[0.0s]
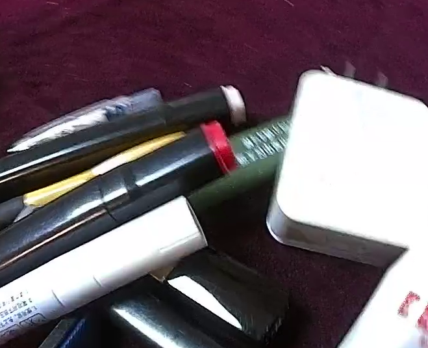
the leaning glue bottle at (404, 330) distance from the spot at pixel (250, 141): 8.0 centimetres
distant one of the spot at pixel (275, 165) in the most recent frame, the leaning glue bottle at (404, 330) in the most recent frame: the spot at pixel (275, 165) in the most recent frame
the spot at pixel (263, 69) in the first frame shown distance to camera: 17.7 centimetres
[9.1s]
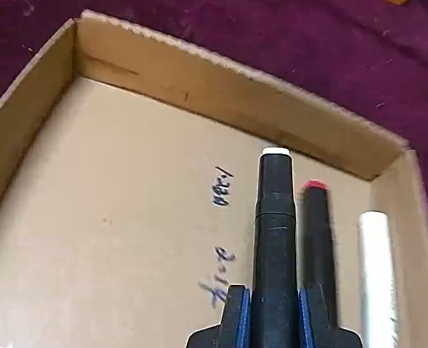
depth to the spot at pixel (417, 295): 16.5 centimetres
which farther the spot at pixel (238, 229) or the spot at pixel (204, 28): the spot at pixel (204, 28)
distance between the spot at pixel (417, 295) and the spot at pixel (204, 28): 22.1 centimetres
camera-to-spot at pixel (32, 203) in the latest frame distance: 15.9 centimetres
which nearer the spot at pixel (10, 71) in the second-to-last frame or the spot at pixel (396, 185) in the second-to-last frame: the spot at pixel (396, 185) in the second-to-last frame
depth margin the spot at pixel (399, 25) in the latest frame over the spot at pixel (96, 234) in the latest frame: 25.6 centimetres
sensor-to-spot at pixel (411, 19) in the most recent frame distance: 44.4 centimetres
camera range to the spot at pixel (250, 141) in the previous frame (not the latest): 13.4 centimetres
